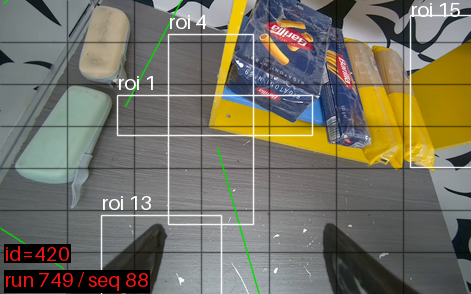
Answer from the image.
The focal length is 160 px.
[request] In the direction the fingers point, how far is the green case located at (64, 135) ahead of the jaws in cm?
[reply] 20.2
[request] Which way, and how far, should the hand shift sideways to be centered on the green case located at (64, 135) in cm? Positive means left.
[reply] 30.6
